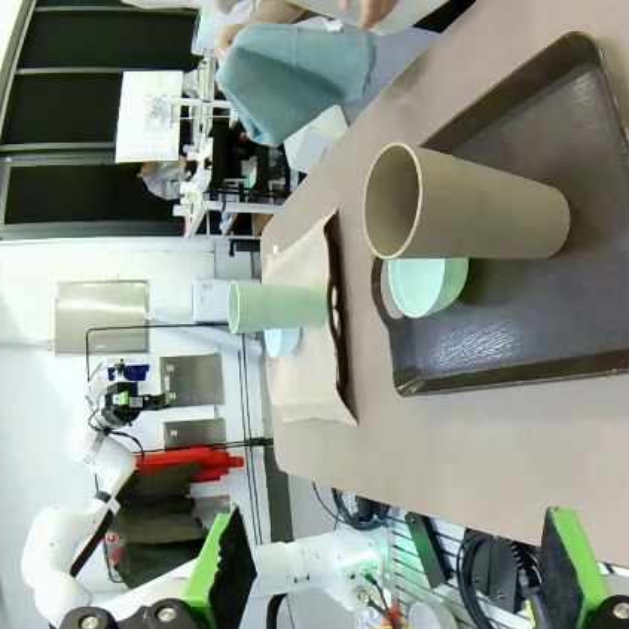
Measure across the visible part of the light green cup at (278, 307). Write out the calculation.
Real size ≈ 6.9 cm
Edges: (278, 286), (278, 327)
Size in pixels = 327 - 286 = 41 px
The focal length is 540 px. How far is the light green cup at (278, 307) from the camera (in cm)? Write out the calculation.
Distance from the camera = focal length * real size / size in pixels = 540 * 6.9 / 41 = 90.9 cm
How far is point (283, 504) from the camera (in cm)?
419.1
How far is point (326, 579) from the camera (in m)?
1.06
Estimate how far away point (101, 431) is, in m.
1.07
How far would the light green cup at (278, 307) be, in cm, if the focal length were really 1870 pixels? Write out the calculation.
Distance from the camera = focal length * real size / size in pixels = 1870 * 6.9 / 41 = 314.7 cm
